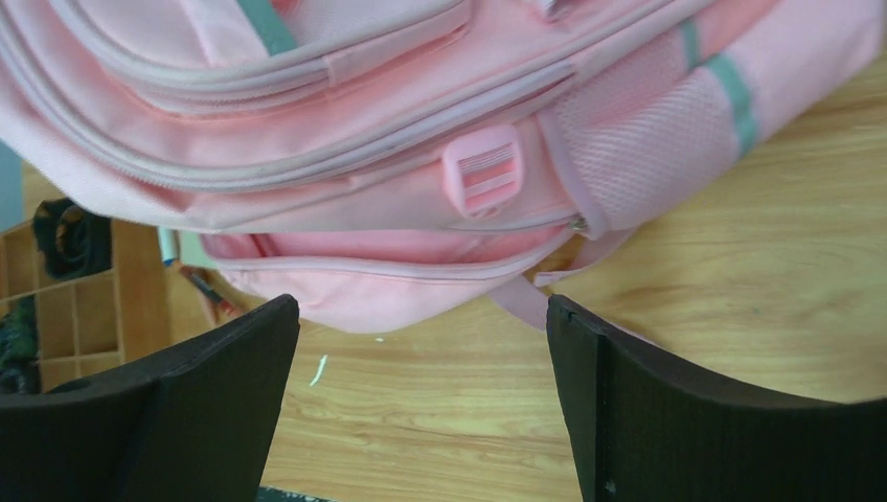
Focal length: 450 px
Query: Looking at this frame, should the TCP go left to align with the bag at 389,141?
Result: Yes.
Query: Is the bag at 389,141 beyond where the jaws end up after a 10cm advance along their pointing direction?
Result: No.
